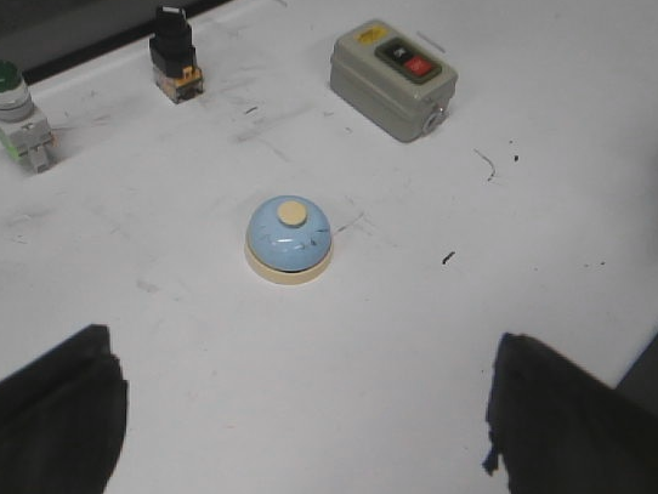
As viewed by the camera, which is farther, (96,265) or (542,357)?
(96,265)

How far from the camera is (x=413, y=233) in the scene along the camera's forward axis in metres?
0.456

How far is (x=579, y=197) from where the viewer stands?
49.9 cm

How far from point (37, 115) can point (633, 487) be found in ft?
1.416

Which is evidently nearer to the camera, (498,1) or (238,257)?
(238,257)

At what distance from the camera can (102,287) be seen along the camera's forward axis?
39.7cm

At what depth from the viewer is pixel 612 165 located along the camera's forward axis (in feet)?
1.725

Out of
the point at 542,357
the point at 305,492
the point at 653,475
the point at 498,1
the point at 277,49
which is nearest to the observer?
the point at 653,475

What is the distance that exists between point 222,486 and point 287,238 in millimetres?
155

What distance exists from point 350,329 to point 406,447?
0.083m

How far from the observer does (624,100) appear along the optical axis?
584 mm

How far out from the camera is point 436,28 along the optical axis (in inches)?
24.31

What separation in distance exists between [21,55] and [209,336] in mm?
287

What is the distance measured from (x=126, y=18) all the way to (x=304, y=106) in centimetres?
17.9

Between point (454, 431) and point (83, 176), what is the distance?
32.1cm

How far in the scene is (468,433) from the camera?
0.369m

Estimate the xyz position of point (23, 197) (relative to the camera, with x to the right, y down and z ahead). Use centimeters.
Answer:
(-22.2, -3.6, 43.1)

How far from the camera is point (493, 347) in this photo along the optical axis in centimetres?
40.6

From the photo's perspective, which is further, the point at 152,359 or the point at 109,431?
the point at 152,359

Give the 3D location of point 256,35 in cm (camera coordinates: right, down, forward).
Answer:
(-7.0, -20.5, 57.4)

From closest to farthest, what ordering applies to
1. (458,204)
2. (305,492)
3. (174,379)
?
(305,492) < (174,379) < (458,204)

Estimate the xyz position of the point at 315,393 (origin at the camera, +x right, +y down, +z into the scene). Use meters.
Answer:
(-0.009, 0.091, 0.371)

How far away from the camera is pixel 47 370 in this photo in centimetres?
8.6
